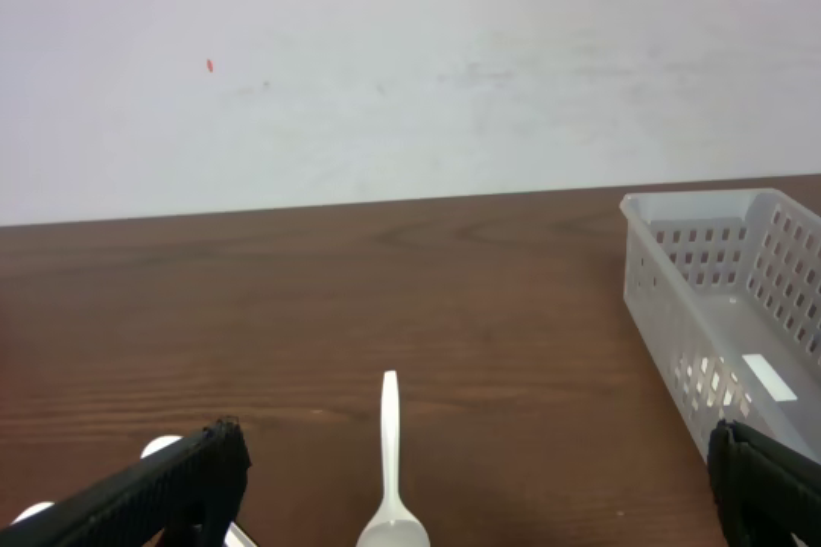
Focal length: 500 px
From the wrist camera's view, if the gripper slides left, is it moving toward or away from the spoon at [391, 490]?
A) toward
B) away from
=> A
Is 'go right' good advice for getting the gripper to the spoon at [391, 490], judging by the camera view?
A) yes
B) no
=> B
